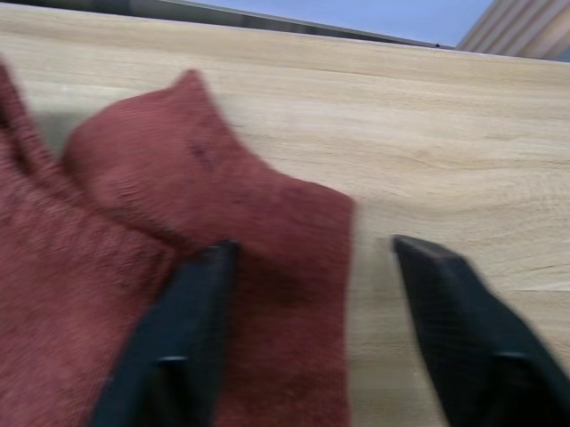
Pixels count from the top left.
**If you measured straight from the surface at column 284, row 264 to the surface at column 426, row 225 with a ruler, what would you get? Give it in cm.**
5.4 centimetres

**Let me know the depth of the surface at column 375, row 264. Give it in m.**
0.108 metres

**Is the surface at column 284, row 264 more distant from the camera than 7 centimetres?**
Yes

